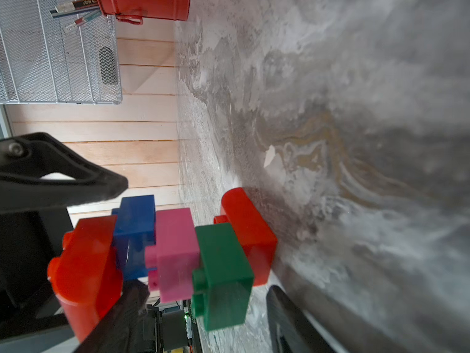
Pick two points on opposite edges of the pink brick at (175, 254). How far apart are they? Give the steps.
Actual size ≈ 2.3 cm
Opposite edges: (145, 258), (199, 252)
Size in pixels = √((199 - 145)² + (258 - 252)²) = 54 px
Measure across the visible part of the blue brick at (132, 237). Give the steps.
Actual size ≈ 1.9 cm
Opposite edges: (112, 238), (154, 237)
Size in pixels = √((154 - 112)² + (238 - 237)²) = 42 px
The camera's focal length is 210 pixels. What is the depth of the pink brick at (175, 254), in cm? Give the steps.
Distance = focal length · actual size / size in pixels = 210 · 2.3 / 54 = 8.9 cm
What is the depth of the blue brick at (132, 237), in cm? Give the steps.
Distance = focal length · actual size / size in pixels = 210 · 1.9 / 42 = 9.5 cm
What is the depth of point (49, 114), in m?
0.520
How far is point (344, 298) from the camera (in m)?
0.064
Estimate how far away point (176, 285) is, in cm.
9.0
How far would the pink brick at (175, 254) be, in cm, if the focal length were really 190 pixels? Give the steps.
Distance = focal length · actual size / size in pixels = 190 · 2.3 / 54 = 8.1 cm
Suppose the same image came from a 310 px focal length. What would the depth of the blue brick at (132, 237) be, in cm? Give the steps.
Distance = focal length · actual size / size in pixels = 310 · 1.9 / 42 = 14.0 cm
